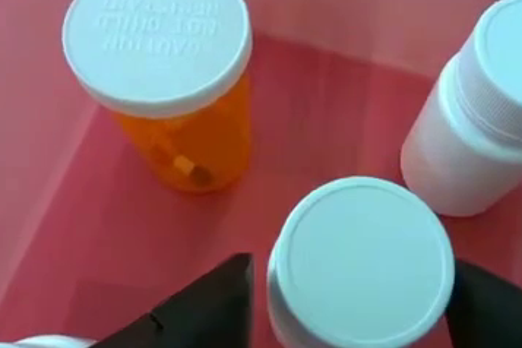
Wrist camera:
Prompt: If you faced the camera, which of your ears, left or right, would be nearer to the orange bottle at x=171, y=72?
Response: right

Prompt: If the robot must leave behind whichever item appears nearer the top of the photo, which of the orange bottle at x=171, y=72 or the white-capped bottle at x=363, y=272 does it take?
Response: the white-capped bottle

